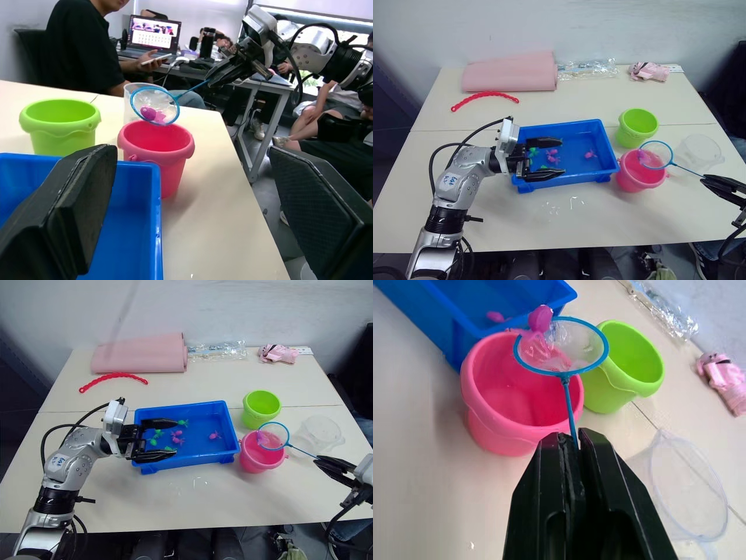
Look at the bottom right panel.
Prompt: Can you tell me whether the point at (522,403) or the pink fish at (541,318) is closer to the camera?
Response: the pink fish at (541,318)

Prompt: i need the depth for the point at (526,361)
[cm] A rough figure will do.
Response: 18 cm

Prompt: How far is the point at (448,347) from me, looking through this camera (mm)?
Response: 271 mm

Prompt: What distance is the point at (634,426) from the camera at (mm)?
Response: 377 mm

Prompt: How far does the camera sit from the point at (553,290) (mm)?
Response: 357 mm

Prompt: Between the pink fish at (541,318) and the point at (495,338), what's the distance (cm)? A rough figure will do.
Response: 5 cm

